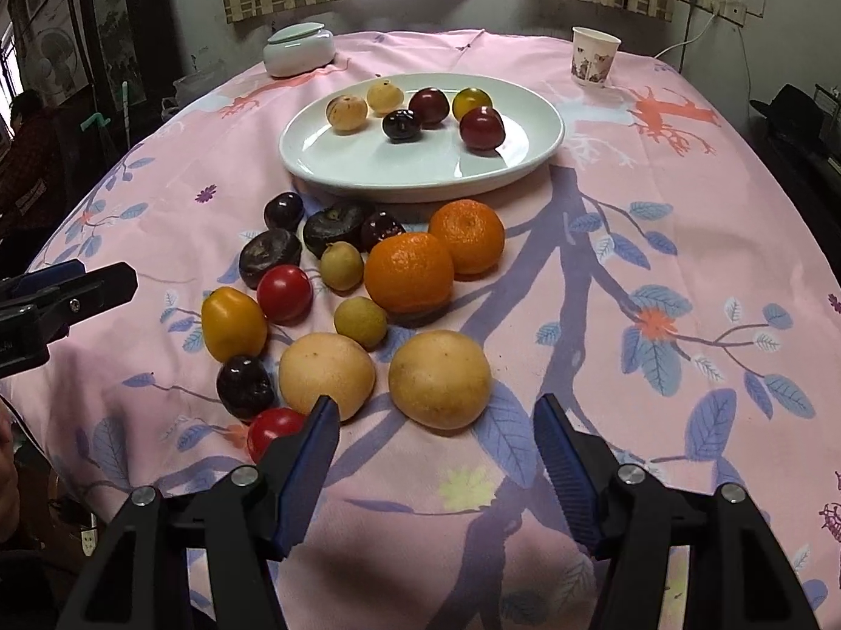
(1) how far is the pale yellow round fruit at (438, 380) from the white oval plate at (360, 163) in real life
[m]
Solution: 0.226 m
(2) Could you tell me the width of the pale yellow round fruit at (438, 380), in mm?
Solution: 44 mm
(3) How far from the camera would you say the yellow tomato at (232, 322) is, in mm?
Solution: 166 mm
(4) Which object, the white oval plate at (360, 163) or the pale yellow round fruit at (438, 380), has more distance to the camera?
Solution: The white oval plate
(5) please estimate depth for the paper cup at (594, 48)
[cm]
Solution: 39.2 cm
